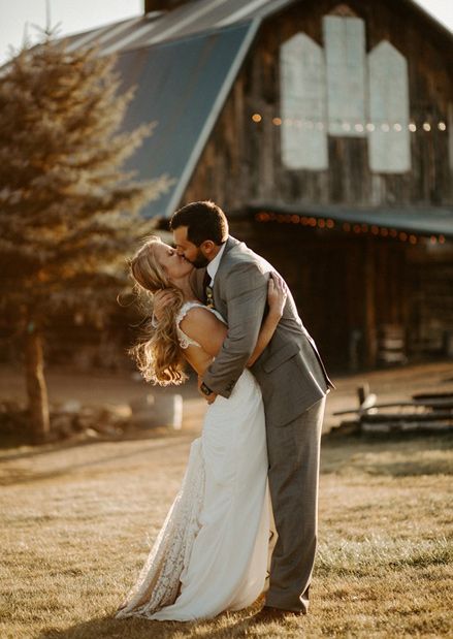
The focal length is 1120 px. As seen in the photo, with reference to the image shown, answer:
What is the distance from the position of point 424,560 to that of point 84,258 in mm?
11030

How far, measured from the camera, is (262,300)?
5332 millimetres

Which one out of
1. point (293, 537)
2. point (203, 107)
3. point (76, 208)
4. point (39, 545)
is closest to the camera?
point (293, 537)

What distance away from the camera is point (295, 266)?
2539 centimetres

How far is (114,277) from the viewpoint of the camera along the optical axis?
664 inches

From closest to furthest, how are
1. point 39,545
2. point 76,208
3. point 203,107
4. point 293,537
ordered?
point 293,537
point 39,545
point 76,208
point 203,107

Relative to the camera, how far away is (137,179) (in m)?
22.9

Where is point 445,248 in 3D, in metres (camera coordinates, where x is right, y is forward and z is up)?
(4.56, 23.23, 1.48)

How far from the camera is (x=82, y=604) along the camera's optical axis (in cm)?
594

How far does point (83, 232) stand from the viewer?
16.8 meters

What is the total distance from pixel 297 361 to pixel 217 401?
472 millimetres

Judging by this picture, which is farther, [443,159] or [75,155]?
[443,159]

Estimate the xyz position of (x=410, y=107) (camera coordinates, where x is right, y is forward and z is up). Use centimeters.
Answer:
(426, 2586, 490)

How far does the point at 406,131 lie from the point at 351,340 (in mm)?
5181

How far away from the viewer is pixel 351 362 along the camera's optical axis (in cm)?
2416

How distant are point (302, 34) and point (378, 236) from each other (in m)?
4.85

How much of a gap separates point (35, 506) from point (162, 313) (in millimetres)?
5106

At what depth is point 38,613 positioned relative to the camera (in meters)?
5.81

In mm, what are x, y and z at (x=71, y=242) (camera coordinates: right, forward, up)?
(-2329, 16781, 1164)

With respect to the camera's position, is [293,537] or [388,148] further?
[388,148]

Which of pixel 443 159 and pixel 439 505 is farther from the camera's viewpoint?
pixel 443 159

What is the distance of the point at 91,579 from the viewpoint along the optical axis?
6531 millimetres

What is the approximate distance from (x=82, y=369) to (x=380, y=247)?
724 cm
